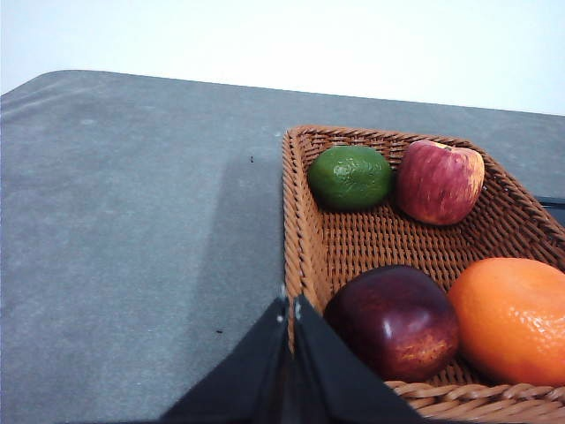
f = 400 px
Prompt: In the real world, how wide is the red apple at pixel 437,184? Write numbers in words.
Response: sixty-eight millimetres

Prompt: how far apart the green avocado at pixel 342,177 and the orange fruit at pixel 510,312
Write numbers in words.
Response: one hundred sixty-eight millimetres

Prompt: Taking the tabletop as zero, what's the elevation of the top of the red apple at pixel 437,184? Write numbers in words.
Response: eighty-two millimetres

